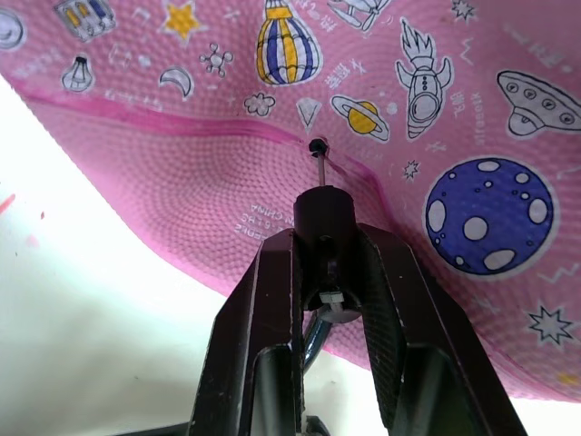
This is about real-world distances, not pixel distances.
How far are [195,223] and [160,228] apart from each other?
0.034ft

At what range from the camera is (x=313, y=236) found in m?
0.089

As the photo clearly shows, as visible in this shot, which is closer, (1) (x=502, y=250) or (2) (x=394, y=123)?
(1) (x=502, y=250)

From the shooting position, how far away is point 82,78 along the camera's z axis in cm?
7.9

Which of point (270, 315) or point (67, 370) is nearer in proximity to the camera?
point (270, 315)

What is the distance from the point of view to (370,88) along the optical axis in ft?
0.309

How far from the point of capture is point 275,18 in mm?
90

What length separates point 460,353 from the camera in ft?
0.192

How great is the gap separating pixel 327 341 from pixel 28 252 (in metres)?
0.171

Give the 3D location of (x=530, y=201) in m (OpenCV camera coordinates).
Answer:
(0.047, -0.003, 0.069)

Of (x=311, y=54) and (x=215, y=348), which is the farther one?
(x=311, y=54)

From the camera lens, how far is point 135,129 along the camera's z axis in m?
0.089

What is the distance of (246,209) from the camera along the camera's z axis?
0.112 meters

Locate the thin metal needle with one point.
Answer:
[320,167]

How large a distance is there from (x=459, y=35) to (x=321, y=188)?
0.046m

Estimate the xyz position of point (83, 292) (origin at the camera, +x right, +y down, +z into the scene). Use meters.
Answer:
(-0.109, 0.041, 0.186)

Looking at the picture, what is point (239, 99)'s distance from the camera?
9.9cm

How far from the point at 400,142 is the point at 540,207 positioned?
0.118ft
